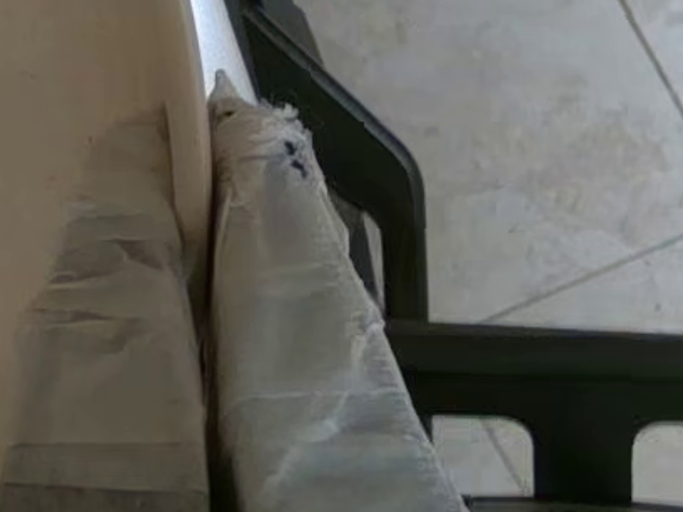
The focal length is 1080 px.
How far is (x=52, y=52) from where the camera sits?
0.471ft

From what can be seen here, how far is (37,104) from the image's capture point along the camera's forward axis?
0.148m

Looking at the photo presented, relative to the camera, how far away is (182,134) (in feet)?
0.402

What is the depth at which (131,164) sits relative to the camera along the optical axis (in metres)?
0.121

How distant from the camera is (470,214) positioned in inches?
27.82

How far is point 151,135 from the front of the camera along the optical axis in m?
0.127

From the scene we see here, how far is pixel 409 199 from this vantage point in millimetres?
476

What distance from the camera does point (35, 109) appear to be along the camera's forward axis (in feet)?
0.490
